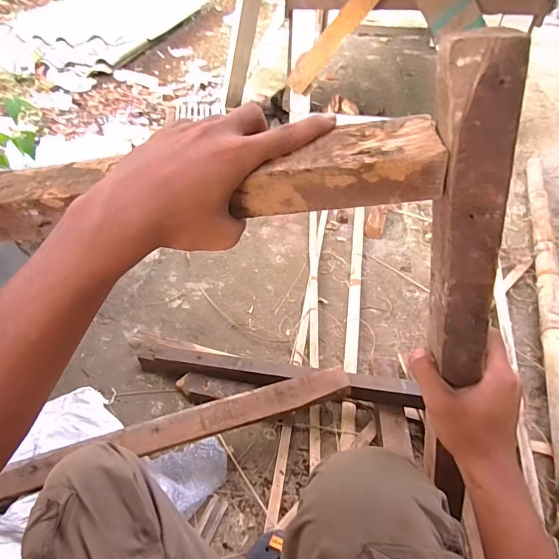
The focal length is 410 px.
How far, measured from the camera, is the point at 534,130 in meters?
2.112

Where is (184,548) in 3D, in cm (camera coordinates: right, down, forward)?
(-12.7, 35.2, 52.4)

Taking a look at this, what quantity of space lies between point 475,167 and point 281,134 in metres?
0.126

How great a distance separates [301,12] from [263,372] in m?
1.594

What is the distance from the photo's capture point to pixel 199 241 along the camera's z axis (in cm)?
27.1

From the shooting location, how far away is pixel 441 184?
0.279 metres

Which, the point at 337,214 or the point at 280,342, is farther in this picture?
the point at 337,214

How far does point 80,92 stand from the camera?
7.652ft

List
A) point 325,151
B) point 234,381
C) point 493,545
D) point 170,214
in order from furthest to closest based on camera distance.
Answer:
point 234,381
point 493,545
point 325,151
point 170,214

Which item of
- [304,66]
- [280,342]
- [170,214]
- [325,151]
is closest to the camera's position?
[170,214]

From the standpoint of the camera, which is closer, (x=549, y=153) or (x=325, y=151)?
(x=325, y=151)

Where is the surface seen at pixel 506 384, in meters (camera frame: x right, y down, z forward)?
(0.191, 0.089, 0.360)

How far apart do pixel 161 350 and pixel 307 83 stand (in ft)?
4.933

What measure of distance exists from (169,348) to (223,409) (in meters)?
0.275

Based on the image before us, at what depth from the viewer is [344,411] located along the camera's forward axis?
976mm

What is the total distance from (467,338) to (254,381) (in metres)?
0.678

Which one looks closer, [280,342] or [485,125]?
[485,125]

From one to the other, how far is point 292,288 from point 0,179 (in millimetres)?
993

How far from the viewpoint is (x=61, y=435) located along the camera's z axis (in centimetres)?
81.2

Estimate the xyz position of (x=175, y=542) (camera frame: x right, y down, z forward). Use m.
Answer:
(-0.136, 0.338, 0.515)

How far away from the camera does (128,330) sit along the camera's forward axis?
1146 mm

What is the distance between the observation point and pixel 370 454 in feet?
1.136

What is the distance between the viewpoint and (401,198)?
29.0 cm
